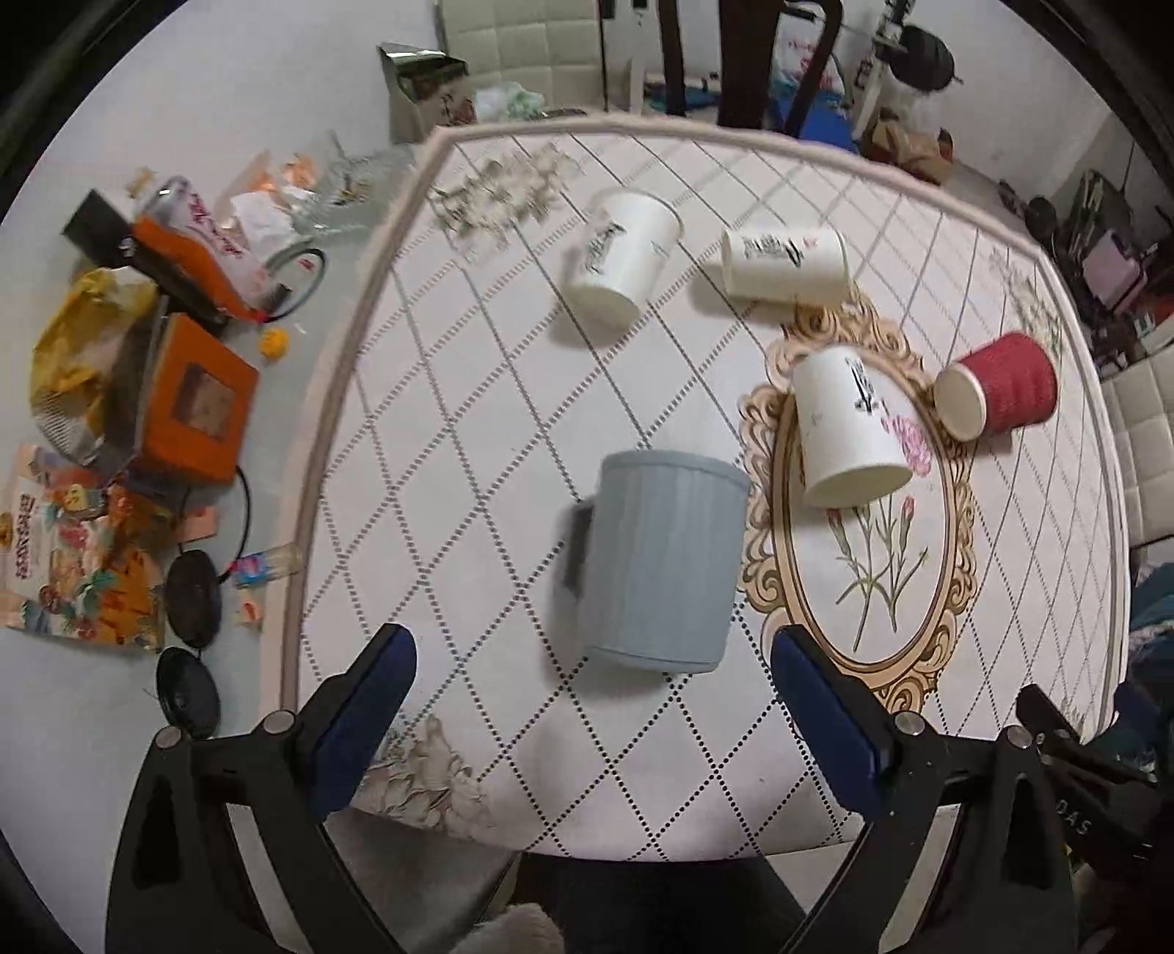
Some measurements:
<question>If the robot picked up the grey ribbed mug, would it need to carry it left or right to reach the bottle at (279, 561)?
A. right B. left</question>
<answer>B</answer>
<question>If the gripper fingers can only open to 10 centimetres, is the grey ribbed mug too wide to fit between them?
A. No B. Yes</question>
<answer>A</answer>
